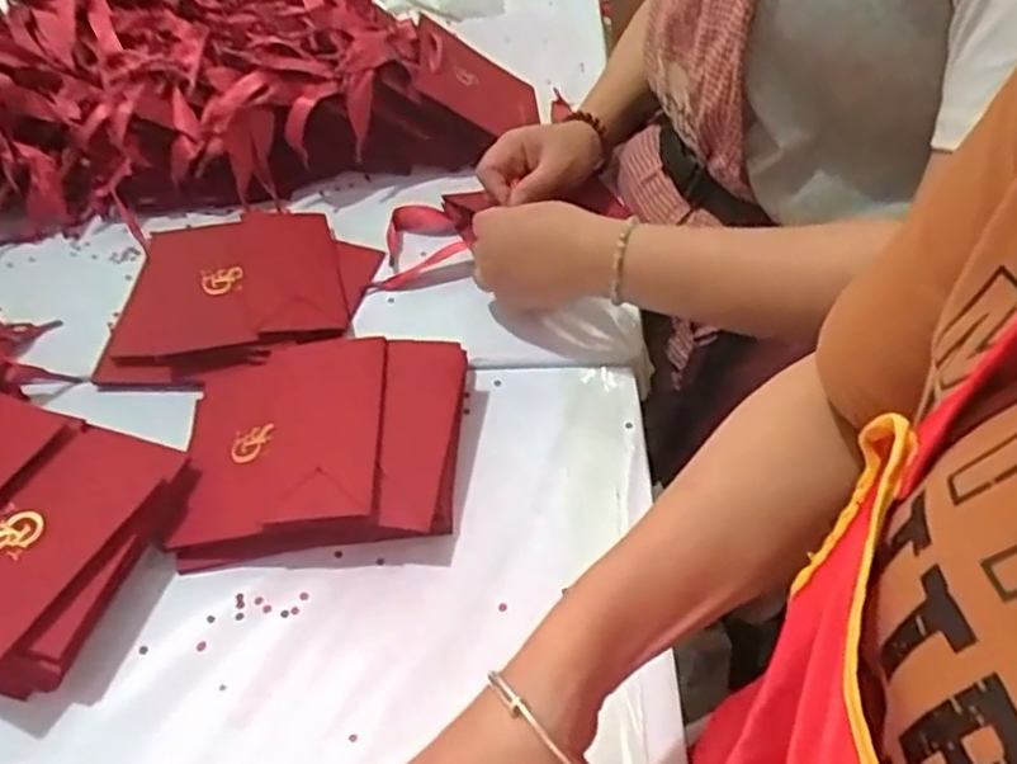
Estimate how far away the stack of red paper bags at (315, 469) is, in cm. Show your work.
Opposite edges: (179, 569), (460, 347)
Actual size ≈ 23.3 cm
Apparent size = sqrt((460 - 179)^2 + (569 - 347)^2) = 358 px
Focal length ≈ 820 px
Distance = focal length * actual size / apparent size = 820 * 23.3 / 358 = 53.4 cm
